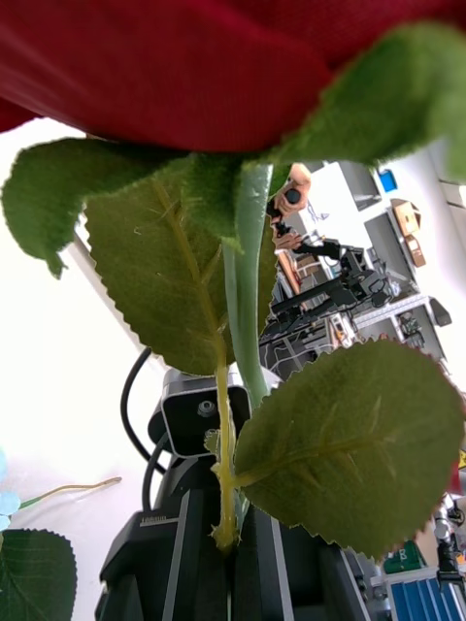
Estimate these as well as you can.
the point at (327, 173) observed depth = 2.90 metres.
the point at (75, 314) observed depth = 0.58 metres.
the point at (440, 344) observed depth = 4.81 metres.
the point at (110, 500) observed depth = 0.49 metres.
